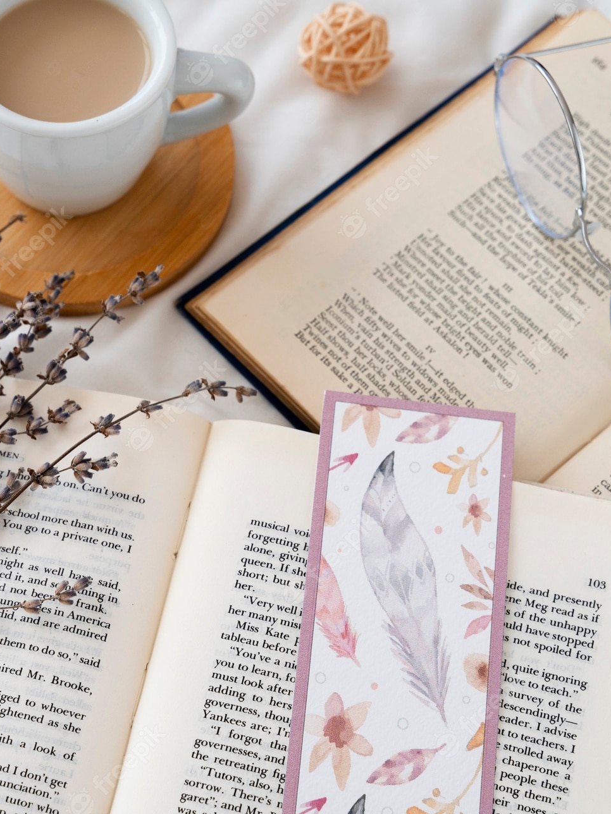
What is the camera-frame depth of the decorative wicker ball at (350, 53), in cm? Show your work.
Edge pixels: (298, 53), (392, 53)
Real size across the view: about 2.8 cm
Apparent size = 392 - 298 = 94 px
Focal length: about 2200 px
Depth = focal length * real size / apparent size = 2200 * 2.8 / 94 = 65.5 cm
